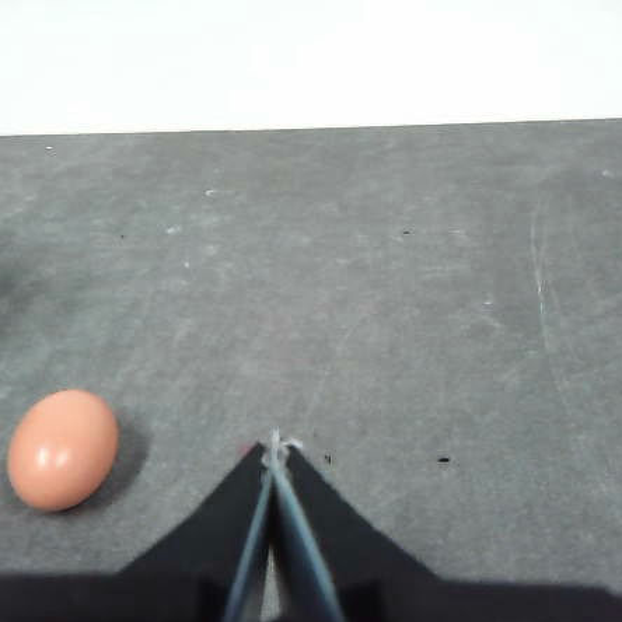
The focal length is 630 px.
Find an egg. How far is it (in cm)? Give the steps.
Pixel: (62, 450)
Opposite edges: (18, 495), (108, 405)
Size in pixels = sqrt((108 - 18)^2 + (495 - 405)^2) = 127 px
True size ≈ 5.3 cm
Distance = focal length * true size / size in pixels = 630 * 5.3 / 127 = 26.3 cm
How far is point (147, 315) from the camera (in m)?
0.404
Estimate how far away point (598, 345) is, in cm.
35.3
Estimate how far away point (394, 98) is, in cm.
69.3
